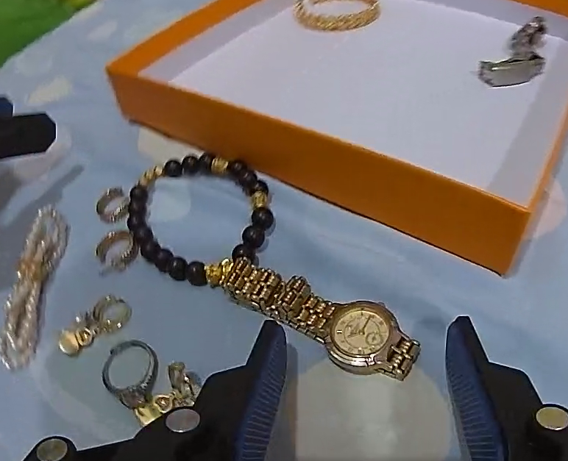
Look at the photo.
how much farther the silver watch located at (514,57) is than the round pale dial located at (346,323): 7.8 cm
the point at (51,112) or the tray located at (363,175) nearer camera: The tray located at (363,175)
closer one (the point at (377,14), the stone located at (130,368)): The stone located at (130,368)
